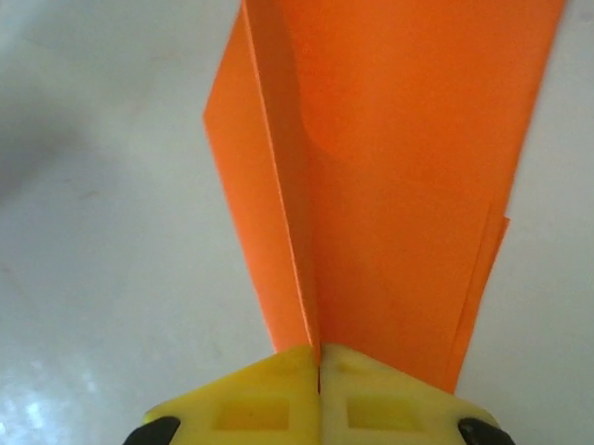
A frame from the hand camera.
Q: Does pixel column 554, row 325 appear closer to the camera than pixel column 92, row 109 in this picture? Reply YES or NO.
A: YES
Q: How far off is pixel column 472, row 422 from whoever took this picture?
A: 2.5 inches
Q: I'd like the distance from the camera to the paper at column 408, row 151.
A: 4.3 inches
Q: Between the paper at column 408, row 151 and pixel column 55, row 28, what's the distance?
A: 7.3 inches
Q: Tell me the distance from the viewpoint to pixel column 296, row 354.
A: 3.4 inches
